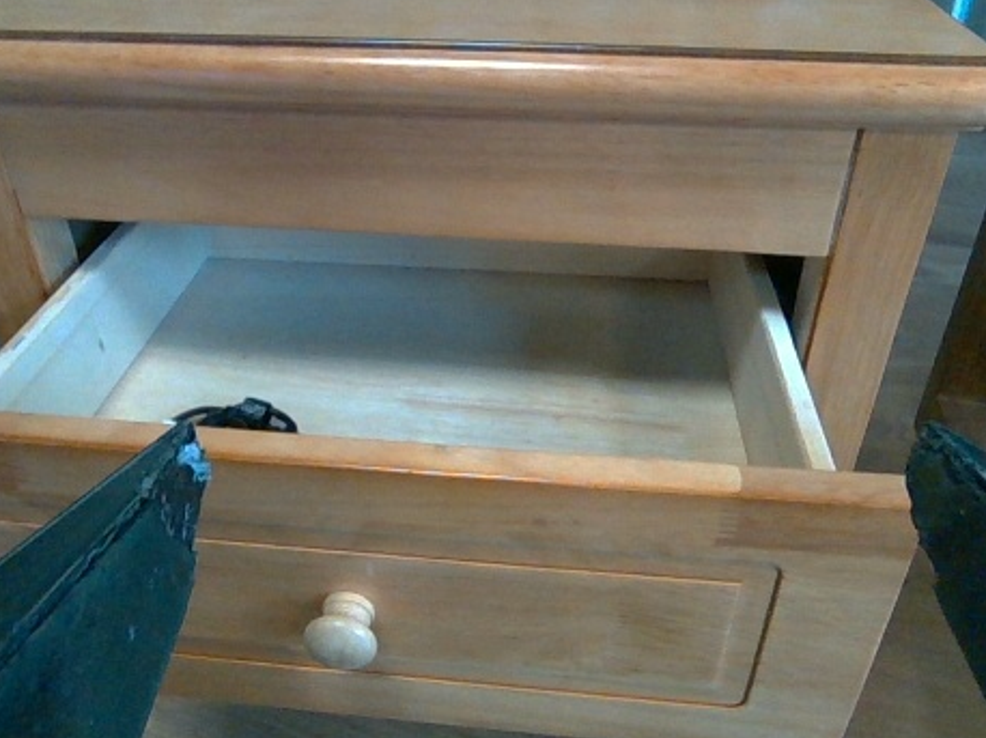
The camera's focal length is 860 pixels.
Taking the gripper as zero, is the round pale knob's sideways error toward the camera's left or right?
left
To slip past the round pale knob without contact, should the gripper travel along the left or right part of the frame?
right
